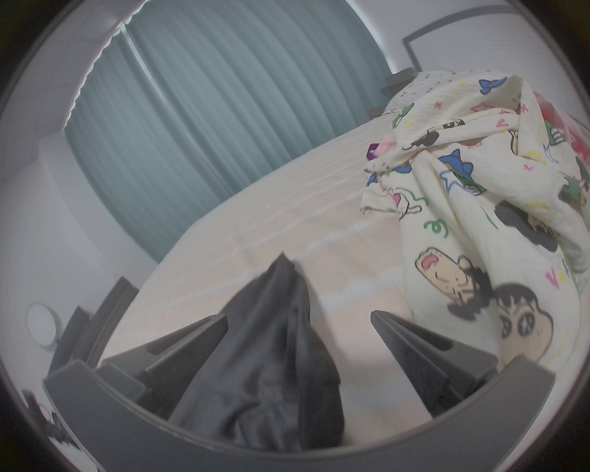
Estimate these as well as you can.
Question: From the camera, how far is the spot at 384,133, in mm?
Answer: 427 mm

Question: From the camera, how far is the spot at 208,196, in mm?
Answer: 1388 mm

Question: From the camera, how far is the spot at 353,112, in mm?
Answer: 1033 mm

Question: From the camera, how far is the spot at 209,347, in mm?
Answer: 67 mm

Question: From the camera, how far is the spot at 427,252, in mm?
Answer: 91 mm

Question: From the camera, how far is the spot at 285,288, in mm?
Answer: 133 mm

